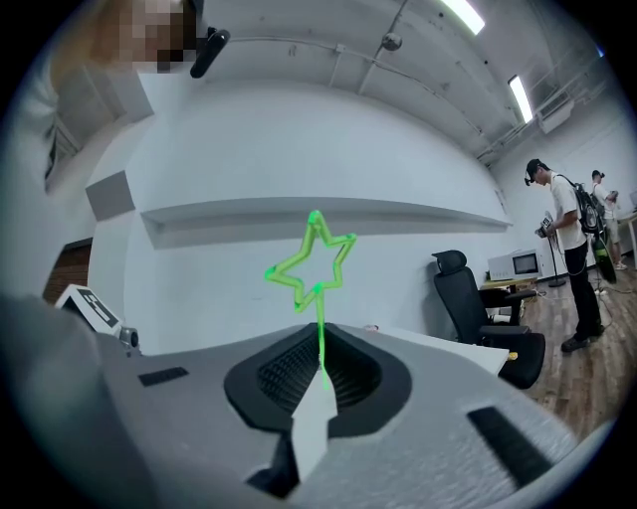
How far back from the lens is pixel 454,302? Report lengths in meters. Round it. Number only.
0.73
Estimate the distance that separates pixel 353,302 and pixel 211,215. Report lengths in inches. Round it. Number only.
36
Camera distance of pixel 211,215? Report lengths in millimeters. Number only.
707
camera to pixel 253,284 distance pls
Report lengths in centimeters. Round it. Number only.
70
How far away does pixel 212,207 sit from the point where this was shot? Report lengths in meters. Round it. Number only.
0.64
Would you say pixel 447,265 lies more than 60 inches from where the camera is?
No.
